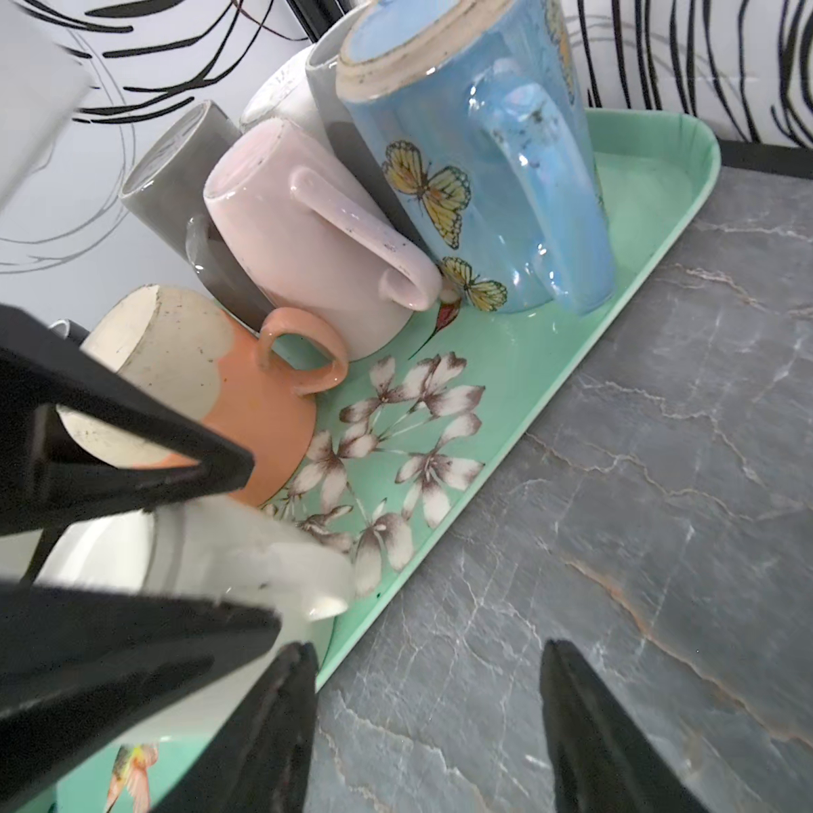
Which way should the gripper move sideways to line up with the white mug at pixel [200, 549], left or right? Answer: left
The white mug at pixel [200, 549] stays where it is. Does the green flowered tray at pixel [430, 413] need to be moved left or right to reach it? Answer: left
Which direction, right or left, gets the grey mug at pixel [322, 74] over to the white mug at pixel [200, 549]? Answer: left
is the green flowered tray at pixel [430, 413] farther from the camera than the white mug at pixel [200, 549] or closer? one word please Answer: farther
